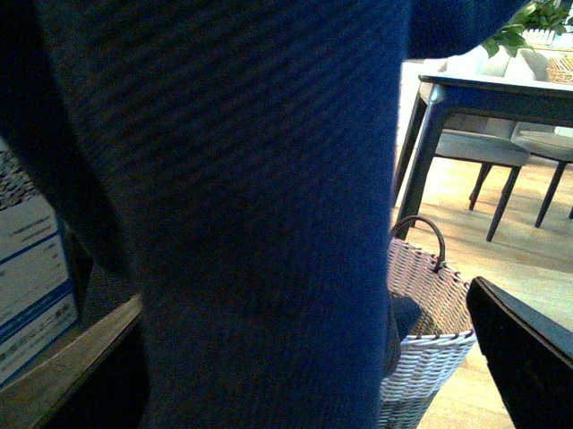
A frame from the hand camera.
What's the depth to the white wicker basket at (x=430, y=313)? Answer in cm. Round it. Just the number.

68

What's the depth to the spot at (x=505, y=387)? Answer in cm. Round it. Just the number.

8

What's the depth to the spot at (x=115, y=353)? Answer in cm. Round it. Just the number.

7

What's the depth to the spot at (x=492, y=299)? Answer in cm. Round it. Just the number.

9

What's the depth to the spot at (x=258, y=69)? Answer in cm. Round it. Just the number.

5

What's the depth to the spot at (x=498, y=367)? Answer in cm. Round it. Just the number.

9

